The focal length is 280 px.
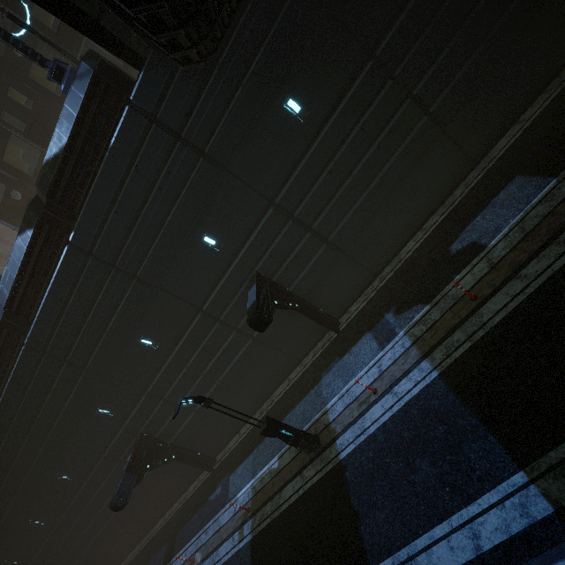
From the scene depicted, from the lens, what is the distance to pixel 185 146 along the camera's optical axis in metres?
10.3

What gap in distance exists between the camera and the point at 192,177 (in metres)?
10.7

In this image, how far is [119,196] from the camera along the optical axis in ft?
35.6

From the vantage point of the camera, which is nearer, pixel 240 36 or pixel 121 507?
pixel 240 36

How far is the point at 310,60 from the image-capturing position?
9.64m

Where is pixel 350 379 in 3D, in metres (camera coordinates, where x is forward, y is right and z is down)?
(11.27, 2.73, 3.86)

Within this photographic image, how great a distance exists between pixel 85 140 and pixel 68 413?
13.9 m

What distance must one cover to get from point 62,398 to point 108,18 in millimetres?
16458

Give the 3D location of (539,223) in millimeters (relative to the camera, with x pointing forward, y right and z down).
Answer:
(8078, 7359, -1679)

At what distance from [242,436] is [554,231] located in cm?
1665

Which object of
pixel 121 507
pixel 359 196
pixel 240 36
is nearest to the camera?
pixel 240 36

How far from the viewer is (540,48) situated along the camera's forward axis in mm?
10031

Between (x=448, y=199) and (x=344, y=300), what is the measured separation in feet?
20.3

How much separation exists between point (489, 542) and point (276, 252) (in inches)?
404

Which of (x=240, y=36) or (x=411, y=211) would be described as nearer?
(x=240, y=36)

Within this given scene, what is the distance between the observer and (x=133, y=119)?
977 centimetres

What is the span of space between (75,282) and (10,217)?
540 inches

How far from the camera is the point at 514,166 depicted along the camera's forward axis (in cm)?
987

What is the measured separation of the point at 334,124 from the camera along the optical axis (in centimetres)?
1034

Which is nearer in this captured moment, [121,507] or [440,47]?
[440,47]

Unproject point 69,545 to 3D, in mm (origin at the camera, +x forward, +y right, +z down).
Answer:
(20625, -15565, 19175)

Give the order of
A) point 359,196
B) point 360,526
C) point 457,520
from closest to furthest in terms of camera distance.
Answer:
1. point 457,520
2. point 360,526
3. point 359,196

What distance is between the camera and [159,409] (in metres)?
15.6
